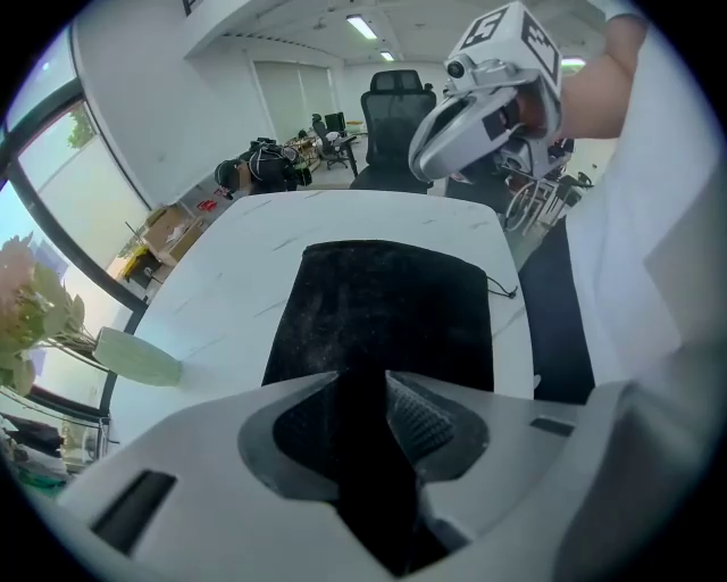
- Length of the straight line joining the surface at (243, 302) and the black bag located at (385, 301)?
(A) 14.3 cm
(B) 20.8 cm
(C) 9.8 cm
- (B)
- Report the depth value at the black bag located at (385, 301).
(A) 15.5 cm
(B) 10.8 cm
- (A)
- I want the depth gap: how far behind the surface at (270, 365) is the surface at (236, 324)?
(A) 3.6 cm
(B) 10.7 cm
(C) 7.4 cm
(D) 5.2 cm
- (D)
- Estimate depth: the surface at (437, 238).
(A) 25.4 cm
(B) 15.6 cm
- (A)
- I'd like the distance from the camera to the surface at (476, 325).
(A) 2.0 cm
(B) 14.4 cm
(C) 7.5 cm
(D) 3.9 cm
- (B)
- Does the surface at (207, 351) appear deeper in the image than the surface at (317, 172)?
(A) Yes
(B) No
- (B)
